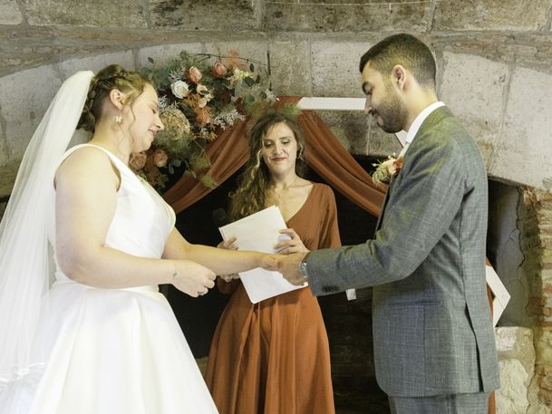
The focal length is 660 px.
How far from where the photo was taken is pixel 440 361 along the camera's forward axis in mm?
2192

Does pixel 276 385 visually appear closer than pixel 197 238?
Yes

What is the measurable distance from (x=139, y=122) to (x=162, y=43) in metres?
1.48

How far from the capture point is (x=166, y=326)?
2.29 metres

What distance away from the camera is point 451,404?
86.6 inches

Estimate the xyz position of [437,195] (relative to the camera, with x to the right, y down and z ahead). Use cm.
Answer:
(53, -4, 216)

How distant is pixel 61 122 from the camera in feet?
7.76

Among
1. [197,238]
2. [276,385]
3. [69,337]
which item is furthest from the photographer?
[197,238]

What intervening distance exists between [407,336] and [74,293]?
1.13 meters

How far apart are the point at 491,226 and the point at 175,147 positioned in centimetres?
219

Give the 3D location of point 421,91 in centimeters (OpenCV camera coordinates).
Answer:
(54, -43, 245)

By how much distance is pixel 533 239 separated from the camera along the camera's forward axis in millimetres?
3873

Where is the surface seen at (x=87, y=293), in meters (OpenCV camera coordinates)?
(-0.63, 0.29, 2.21)

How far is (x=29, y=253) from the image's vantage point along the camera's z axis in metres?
2.24

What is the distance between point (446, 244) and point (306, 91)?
191cm

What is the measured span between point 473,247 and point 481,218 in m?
0.11

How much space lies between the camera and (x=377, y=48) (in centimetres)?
253

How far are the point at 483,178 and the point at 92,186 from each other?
133 centimetres

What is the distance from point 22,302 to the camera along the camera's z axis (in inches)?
85.8

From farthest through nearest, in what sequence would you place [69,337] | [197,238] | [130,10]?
1. [197,238]
2. [130,10]
3. [69,337]

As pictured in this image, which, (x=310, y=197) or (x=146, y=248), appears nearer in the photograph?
(x=146, y=248)

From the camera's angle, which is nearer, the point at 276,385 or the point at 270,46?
the point at 276,385

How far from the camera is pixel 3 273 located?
88.0 inches
